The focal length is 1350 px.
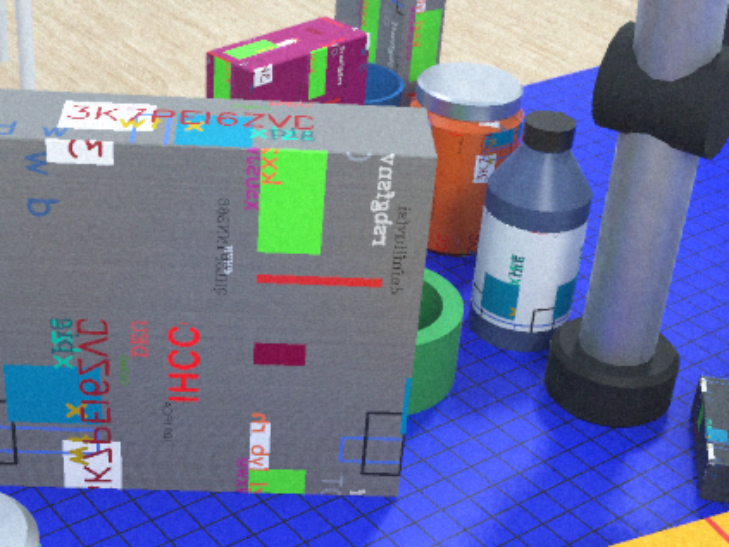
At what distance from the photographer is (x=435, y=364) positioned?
767mm

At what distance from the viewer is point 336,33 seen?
0.808 metres

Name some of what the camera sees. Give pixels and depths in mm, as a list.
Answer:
- jar (466, 145): 889 mm

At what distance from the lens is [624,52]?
2.281 feet

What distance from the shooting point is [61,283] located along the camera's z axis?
633mm

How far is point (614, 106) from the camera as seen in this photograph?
2.300 ft

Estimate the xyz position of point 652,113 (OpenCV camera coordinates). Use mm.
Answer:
(145, -81, 690)

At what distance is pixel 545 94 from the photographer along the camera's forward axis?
1.200 m

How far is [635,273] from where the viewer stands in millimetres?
742

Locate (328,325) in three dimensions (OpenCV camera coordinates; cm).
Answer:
(-1.7, 2.5, 65.3)

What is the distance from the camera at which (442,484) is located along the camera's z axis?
28.47 inches
